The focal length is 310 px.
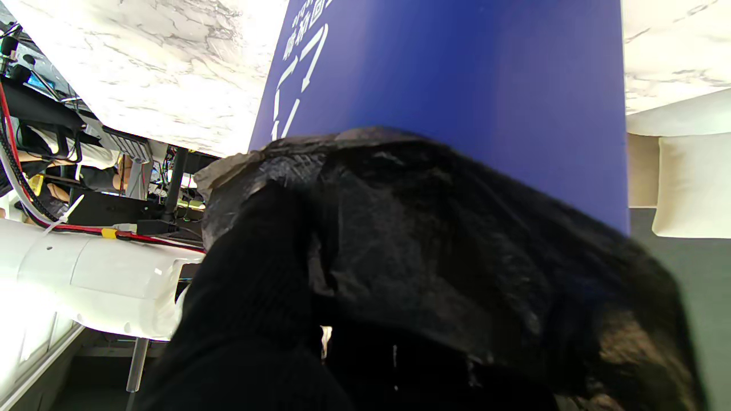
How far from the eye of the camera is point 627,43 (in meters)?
0.278

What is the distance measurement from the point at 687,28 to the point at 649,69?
5.8 centimetres

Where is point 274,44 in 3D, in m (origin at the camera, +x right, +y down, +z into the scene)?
(-0.098, -0.205, 0.365)

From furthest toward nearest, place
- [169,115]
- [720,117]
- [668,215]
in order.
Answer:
[169,115]
[668,215]
[720,117]

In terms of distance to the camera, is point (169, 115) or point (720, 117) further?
point (169, 115)

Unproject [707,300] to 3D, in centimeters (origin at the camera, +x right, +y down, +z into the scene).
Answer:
(43.5, 10.2, 38.0)

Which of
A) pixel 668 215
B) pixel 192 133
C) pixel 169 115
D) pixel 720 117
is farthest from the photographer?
pixel 192 133

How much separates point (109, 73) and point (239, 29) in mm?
310

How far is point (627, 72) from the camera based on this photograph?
12.43 inches

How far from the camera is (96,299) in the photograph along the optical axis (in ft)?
1.099

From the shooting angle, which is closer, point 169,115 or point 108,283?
point 108,283

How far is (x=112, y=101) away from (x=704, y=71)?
35.56 inches

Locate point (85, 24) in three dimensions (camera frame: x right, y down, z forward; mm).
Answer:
(-338, -241, 380)

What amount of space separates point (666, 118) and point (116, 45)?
75.7 cm

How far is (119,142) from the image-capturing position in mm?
1105

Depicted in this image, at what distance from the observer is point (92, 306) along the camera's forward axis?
338 mm

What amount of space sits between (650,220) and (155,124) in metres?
0.964

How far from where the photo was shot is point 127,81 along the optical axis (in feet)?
1.708

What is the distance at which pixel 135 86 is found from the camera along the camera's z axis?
0.536m

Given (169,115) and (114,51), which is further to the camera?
(169,115)

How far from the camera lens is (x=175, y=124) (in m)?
0.700

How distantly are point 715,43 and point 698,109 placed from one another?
172 mm

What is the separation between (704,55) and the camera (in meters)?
0.275
